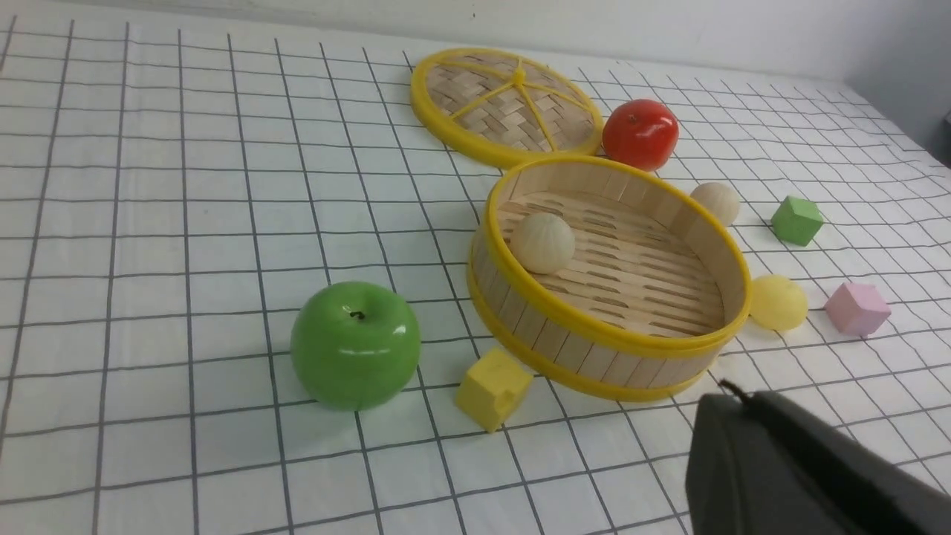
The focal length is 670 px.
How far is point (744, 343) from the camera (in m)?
0.606
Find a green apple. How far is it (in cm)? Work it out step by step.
Position in the image: (354, 335)
Endpoints: (291, 336), (419, 355)
Size in the image = √((419 − 291)² + (355 − 336)²) = 129 px
True size ≈ 7.8 cm
Distance = focal length × true size ÷ size in the image = 670 × 7.8 ÷ 129 = 40.5 cm
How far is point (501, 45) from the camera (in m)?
0.913
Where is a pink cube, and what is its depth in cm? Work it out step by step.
Position in the image: (857, 307)
Endpoints: (840, 286), (873, 332)
Size in the image = √((873 − 840)² + (332 − 286)²) = 57 px
True size ≈ 5.2 cm
Distance = focal length × true size ÷ size in the image = 670 × 5.2 ÷ 57 = 61.1 cm
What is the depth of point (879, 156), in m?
1.018
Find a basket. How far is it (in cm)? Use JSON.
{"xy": [645, 287], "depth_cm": 57.8}
